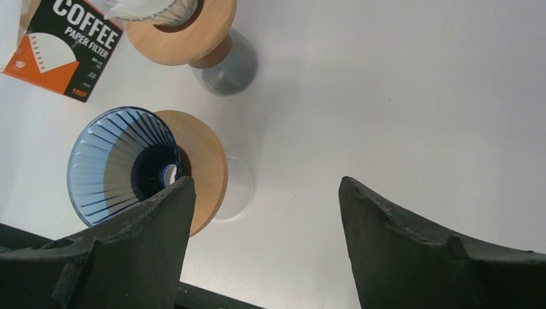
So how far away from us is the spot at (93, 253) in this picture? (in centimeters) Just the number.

6.4

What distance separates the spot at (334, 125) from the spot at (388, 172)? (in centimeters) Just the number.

8.6

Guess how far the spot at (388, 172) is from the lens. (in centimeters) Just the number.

36.9

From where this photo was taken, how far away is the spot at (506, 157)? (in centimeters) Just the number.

34.3

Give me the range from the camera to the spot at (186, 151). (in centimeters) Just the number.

27.3

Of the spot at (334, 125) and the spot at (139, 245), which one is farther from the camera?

spot at (334, 125)

